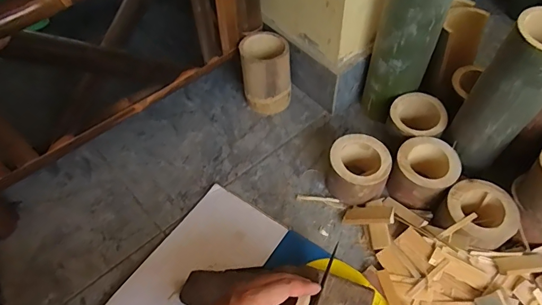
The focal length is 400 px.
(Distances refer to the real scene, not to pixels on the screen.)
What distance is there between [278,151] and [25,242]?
0.426 metres

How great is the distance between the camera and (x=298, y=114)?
2.513 ft

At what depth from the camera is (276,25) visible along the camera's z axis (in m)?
0.756

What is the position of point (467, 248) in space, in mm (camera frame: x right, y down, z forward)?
(262, 127, 538)

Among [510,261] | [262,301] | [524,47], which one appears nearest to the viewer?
[262,301]

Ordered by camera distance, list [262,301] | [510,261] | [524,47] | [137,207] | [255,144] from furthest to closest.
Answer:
[255,144], [137,207], [510,261], [524,47], [262,301]

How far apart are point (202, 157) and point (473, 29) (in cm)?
51.0

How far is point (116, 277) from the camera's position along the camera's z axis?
584mm

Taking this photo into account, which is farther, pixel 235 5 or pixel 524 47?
pixel 235 5

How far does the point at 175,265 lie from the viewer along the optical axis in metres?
0.578

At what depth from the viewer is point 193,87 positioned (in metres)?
0.807

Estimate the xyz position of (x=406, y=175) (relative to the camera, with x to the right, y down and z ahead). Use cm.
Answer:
(19.8, 3.4, 59.0)

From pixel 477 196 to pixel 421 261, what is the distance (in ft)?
0.414

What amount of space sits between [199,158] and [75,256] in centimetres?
24.4

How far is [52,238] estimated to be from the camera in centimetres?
62.3

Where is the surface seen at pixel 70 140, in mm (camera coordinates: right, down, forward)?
(-300, -18, 603)

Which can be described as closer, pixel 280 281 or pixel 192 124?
pixel 280 281

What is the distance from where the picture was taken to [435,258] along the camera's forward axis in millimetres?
553

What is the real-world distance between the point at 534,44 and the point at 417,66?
21.2 centimetres

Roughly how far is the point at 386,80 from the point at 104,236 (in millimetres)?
522

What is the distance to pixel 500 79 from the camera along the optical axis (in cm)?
50.2

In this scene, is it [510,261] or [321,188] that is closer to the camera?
[510,261]

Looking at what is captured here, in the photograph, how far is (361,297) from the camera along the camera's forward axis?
527 mm
